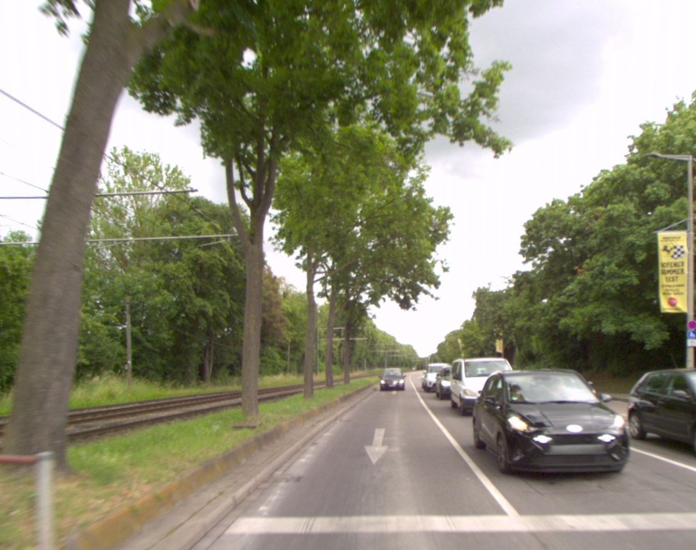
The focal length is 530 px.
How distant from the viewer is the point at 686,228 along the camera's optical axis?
25103 mm

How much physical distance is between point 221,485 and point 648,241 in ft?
83.7

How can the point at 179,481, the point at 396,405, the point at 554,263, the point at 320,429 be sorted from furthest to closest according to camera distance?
the point at 554,263
the point at 396,405
the point at 320,429
the point at 179,481

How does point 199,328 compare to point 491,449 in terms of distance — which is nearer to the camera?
point 491,449

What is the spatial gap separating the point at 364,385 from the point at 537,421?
28.4 metres

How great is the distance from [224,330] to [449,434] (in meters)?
31.0

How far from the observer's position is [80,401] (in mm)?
21863

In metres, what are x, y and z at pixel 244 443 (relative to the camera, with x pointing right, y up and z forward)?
(-1.85, -3.03, 9.17)

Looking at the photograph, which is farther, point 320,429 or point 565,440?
point 320,429

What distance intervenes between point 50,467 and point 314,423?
9.56m

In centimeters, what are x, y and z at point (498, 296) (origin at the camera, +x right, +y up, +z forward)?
(1845, -287, 6452)

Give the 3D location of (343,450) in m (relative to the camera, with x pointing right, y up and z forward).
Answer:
(-0.08, -3.58, 10.37)

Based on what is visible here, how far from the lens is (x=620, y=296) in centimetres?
3119

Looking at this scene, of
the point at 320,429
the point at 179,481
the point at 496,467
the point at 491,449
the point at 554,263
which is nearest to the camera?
the point at 179,481

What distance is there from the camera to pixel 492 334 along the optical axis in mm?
65008

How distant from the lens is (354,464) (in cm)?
871

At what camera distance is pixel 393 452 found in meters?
9.62

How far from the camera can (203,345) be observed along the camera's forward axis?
38.2 metres

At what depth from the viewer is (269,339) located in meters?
54.5

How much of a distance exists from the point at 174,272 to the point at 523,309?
25.2 meters

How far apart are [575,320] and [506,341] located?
4515 cm

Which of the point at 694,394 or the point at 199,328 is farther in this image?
the point at 199,328

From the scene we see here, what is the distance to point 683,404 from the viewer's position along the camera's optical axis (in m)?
8.29
